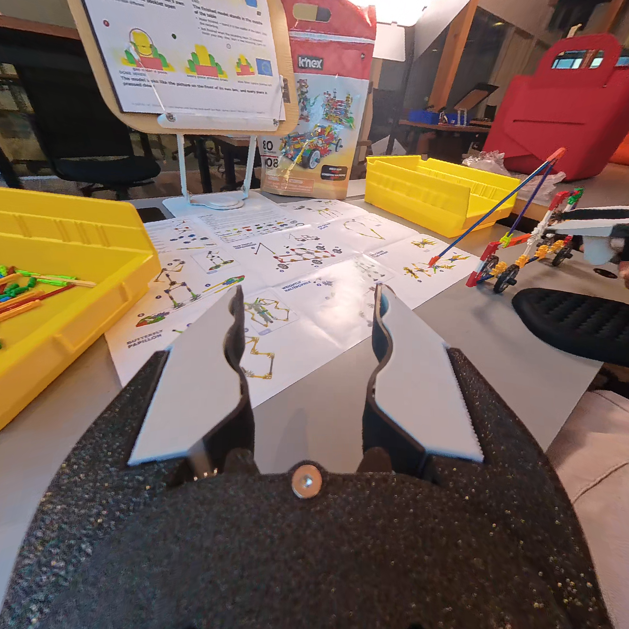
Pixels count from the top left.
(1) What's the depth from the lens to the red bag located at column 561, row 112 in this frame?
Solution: 30.6in
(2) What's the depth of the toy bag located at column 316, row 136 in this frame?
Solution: 24.4in
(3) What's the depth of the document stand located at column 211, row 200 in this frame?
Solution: 23.3in
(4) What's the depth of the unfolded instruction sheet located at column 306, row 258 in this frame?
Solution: 17.0in
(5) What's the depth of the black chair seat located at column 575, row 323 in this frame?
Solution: 12.6in
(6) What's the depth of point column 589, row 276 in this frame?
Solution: 18.5in
